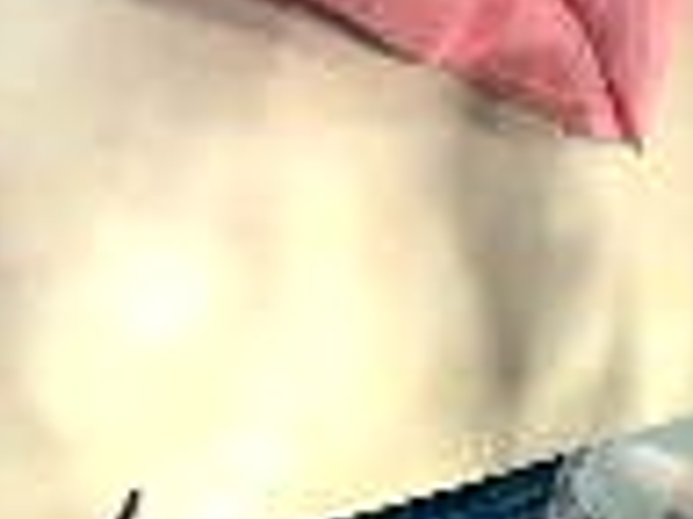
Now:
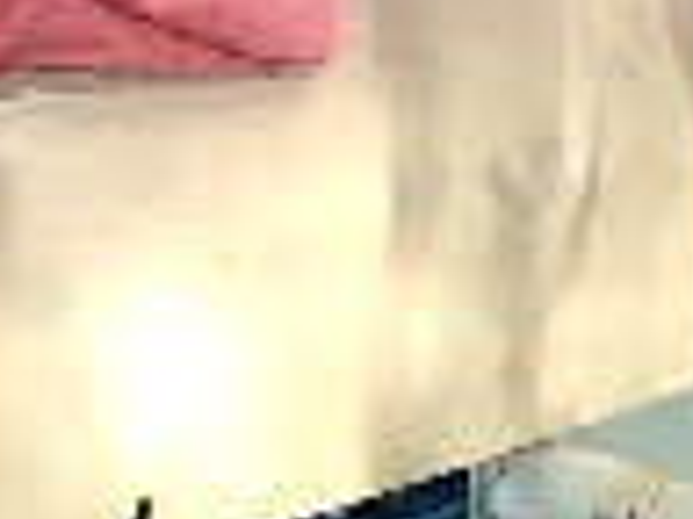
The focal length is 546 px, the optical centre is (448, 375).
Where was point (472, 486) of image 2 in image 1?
[556, 476]
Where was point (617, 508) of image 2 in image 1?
[684, 501]
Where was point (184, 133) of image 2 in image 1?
[462, 140]
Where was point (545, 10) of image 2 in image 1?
[688, 73]
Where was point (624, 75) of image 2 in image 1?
out of view
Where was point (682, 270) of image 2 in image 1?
out of view
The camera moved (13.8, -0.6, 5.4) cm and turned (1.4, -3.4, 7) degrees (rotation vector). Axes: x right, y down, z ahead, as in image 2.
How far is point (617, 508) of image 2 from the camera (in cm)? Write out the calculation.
Match in image 1: (684, 501)
Lens distortion: too large to triangulate
Depth ≈ 42.0 cm
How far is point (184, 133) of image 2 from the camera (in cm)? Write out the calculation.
Match in image 1: (462, 140)
Lens distortion: too large to triangulate
Depth ≈ 23.6 cm
